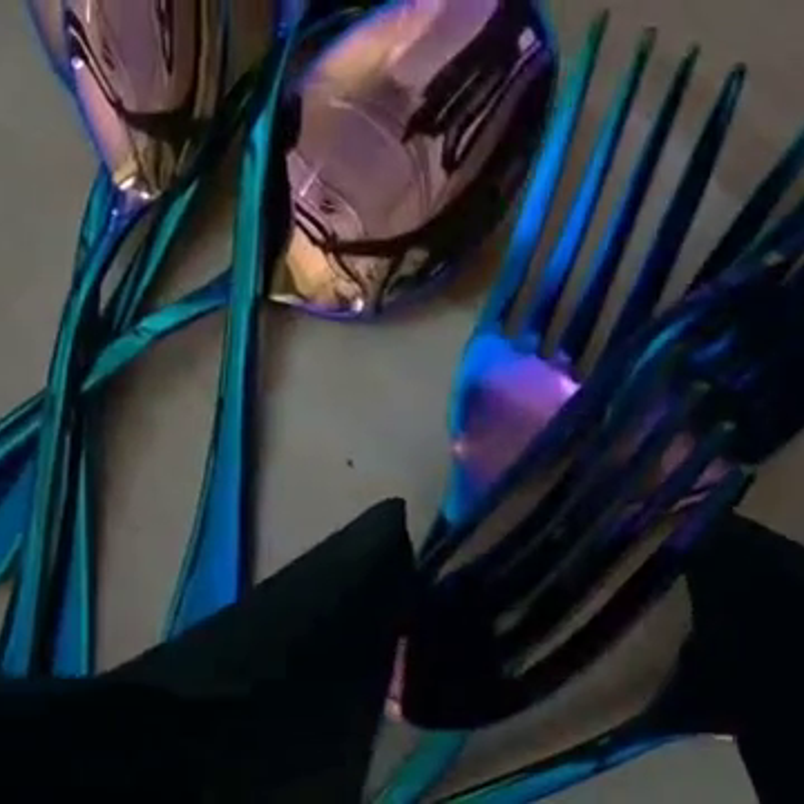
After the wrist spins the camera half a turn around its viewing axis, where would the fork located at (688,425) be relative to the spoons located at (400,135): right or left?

left

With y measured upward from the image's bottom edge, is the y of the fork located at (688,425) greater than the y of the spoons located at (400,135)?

no

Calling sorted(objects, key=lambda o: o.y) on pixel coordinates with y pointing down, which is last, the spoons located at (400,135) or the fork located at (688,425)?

the fork

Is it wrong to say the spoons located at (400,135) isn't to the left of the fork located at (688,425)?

yes

